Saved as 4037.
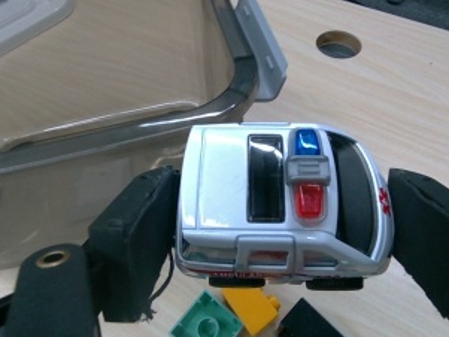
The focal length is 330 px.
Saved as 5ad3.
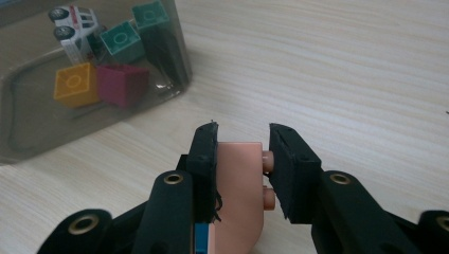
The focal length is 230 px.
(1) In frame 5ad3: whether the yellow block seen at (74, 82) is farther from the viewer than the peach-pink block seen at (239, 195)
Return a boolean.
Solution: True
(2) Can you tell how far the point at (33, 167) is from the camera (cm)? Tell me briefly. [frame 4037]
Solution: Roughly 12.9 centimetres from the viewpoint.
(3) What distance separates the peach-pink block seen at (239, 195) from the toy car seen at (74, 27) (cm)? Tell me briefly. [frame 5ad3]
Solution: Roughly 22.3 centimetres in a straight line.
